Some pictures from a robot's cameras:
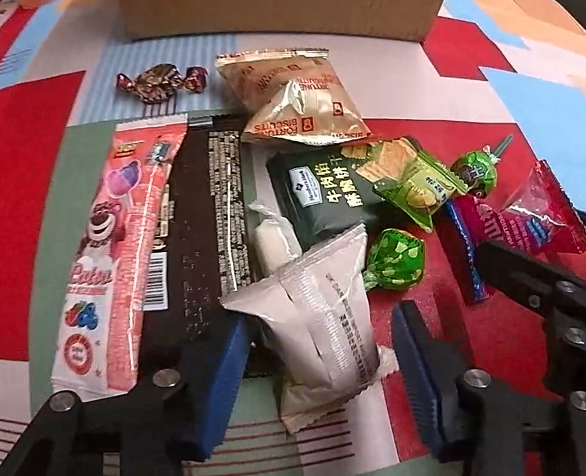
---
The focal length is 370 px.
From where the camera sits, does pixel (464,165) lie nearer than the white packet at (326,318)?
No
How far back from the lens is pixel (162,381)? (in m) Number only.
0.078
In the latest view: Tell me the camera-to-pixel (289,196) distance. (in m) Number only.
0.165
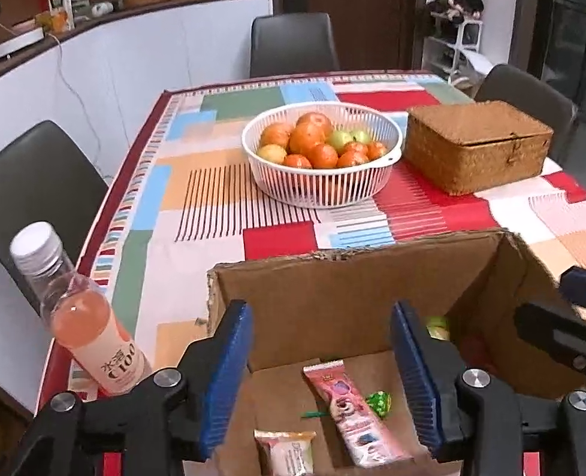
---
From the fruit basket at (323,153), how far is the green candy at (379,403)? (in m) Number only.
0.348
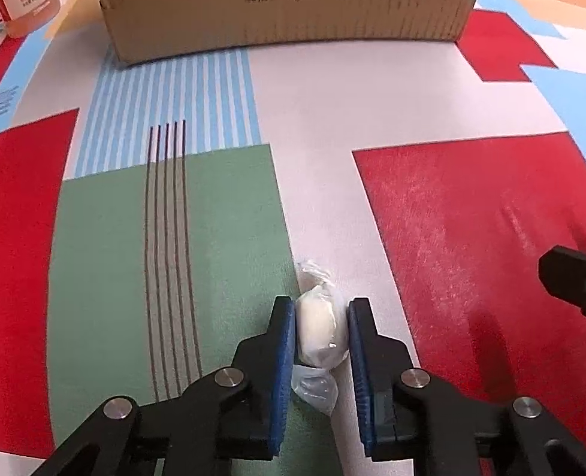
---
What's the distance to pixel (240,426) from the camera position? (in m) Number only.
0.070
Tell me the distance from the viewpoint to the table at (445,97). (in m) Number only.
0.190
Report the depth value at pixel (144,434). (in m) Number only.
0.066
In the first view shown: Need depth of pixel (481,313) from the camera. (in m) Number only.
0.154
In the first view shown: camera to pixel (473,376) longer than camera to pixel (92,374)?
No
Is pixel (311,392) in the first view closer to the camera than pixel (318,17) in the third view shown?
Yes
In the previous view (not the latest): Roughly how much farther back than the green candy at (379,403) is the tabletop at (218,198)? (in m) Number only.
0.293
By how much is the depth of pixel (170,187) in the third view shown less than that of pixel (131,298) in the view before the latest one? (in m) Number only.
0.265
